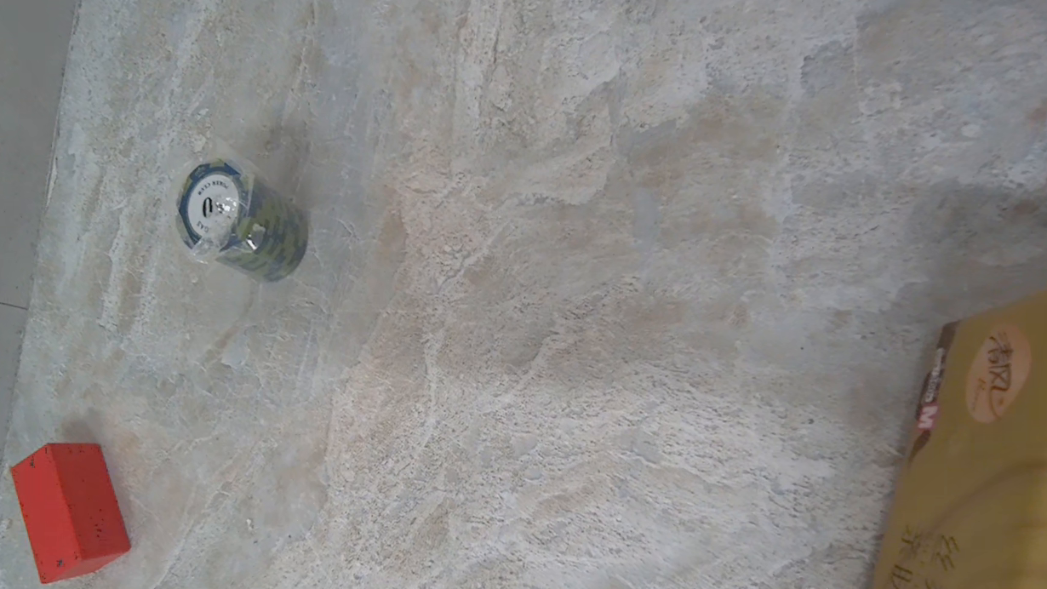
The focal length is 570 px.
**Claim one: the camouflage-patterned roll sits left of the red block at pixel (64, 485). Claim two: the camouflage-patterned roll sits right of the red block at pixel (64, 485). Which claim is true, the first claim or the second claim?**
the second claim

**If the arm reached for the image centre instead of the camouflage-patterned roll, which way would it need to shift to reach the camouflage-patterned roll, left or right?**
left

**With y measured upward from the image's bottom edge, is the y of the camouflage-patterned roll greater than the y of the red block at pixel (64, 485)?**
yes

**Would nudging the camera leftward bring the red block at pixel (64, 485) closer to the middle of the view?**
yes

